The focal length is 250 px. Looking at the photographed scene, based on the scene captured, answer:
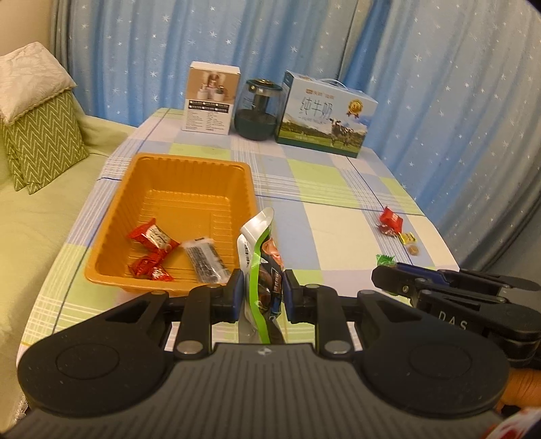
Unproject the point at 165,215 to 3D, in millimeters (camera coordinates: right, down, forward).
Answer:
(-167, 2, 407)

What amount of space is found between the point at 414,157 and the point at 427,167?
8.1 centimetres

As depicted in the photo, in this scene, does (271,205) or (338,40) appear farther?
(338,40)

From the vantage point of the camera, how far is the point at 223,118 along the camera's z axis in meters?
0.654

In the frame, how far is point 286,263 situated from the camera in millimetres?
394

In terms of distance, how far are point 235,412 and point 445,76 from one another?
110.4 centimetres

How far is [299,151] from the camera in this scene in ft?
2.329

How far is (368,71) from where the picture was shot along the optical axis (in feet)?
2.488

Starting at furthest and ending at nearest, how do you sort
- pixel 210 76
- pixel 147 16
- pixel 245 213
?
pixel 147 16 > pixel 210 76 > pixel 245 213

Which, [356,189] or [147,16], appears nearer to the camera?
[356,189]

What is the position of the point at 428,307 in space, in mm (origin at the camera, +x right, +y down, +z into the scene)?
(99, 57, 122)

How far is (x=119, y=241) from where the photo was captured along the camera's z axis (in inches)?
11.87

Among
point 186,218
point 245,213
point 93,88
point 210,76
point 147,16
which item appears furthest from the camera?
point 93,88

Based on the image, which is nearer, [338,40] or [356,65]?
[338,40]

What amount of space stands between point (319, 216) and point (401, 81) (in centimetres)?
69.4

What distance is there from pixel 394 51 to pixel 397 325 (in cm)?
97.1

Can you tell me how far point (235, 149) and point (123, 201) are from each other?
14.26 inches

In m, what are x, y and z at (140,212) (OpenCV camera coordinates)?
(-0.209, -0.003, 0.393)

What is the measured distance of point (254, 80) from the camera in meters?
0.625

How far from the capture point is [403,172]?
0.975 meters

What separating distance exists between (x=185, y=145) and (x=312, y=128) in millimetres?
361

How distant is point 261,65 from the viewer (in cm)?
84.7

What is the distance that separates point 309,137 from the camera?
28.26 inches
